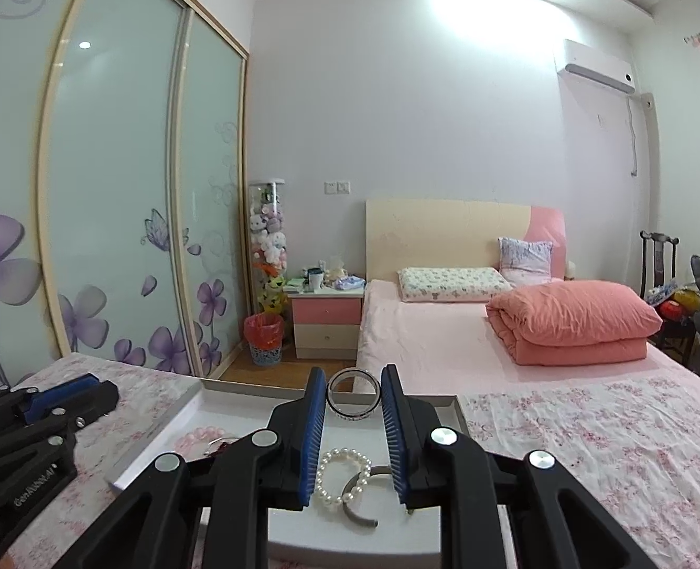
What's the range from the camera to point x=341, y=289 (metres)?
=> 2.02 metres.
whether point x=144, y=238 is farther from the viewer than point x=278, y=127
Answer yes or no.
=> No.
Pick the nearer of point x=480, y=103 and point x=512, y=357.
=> Point x=512, y=357.
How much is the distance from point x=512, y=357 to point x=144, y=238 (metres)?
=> 1.61 metres.
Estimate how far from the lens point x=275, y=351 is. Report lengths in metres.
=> 1.99 metres.
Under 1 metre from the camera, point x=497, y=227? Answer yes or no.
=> No.
